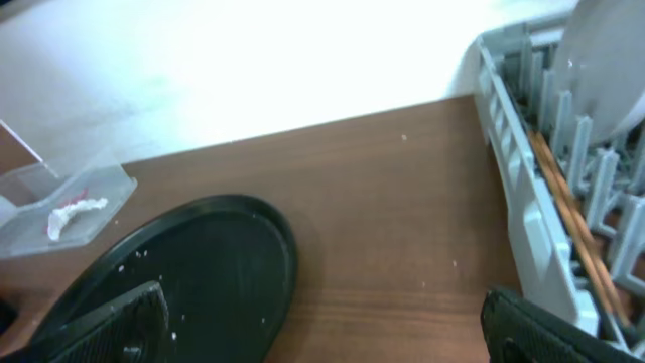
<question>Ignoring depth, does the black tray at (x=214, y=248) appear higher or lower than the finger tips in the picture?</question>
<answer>Higher</answer>
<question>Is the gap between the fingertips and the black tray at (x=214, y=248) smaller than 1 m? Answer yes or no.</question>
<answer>Yes</answer>
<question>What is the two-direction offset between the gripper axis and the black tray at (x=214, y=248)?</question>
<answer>0.152 m left, 0.209 m down</answer>
